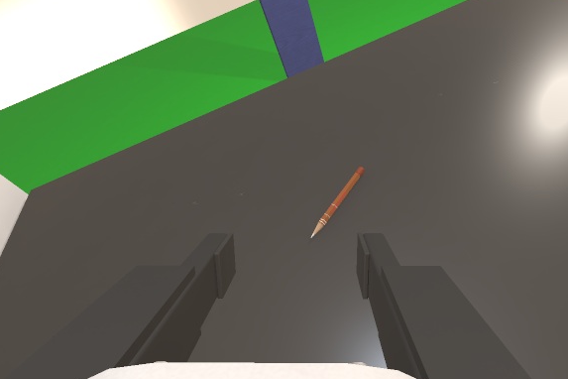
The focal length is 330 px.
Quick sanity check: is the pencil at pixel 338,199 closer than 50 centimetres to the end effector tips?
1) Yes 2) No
1
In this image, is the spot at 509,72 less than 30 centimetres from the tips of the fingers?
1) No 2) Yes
1
